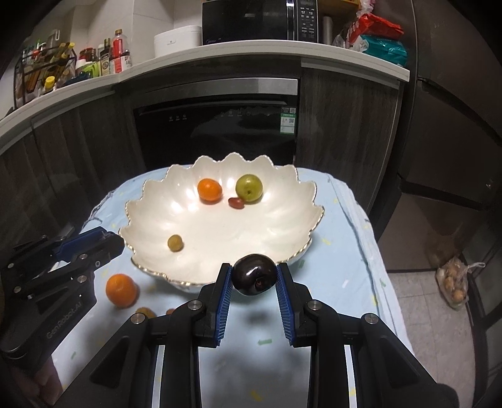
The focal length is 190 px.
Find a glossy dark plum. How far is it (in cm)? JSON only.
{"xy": [255, 279], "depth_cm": 10.9}
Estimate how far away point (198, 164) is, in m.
0.361
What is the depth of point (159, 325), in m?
0.063
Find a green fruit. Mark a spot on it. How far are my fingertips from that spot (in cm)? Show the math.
Where the fingertips would meet: at (255, 269), depth: about 12.9 cm
Green fruit: at (249, 189), depth: about 32.2 cm
Ahead = object depth - fingertip depth = 32.2 - 12.9 = 19.3 cm
Right of the fingertips: about -0.9 cm
Down from the fingertips: about -8.2 cm
Total distance = sqrt(ahead^2 + right^2 + down^2) = sqrt(19.3^2 + (-0.9)^2 + (-8.2)^2) = 21.0 cm
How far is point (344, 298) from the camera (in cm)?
20.1
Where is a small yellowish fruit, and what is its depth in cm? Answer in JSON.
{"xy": [175, 242], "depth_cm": 25.5}
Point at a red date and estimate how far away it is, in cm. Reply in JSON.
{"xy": [235, 203], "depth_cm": 32.8}
